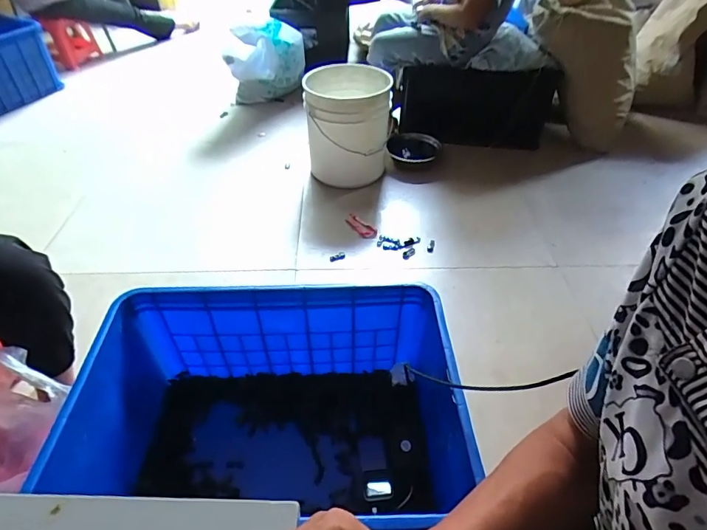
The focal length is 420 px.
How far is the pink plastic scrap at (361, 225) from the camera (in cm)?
140.3
